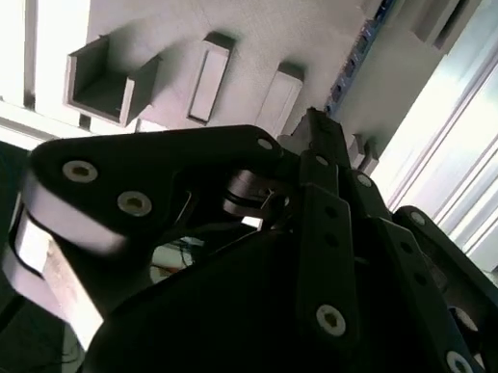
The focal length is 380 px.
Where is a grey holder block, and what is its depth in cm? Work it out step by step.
Pixel: (105, 94)
Endpoints: (67, 65), (151, 93)
Span in the image = √((151 - 67)² + (93 - 65)²) = 89 px
Real span ≈ 5.0 cm
Depth = focal length × real span / span in the image = 380 × 5.0 / 89 = 21.3 cm
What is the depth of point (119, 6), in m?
0.224
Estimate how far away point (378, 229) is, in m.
0.101
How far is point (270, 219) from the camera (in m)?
0.113
